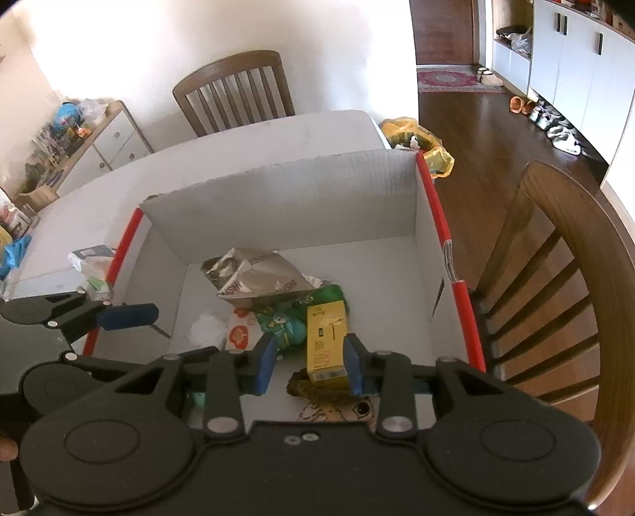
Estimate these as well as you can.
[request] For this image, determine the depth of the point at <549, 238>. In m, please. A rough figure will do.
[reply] about 0.33 m
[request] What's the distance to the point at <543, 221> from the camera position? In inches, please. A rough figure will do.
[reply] about 41 in
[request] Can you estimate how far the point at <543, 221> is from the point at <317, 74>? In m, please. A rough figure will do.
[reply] about 1.19 m
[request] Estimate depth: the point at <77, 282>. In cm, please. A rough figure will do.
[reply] about 41 cm
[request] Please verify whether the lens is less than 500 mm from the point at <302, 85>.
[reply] no
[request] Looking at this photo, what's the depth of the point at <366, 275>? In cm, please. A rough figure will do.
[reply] about 28 cm
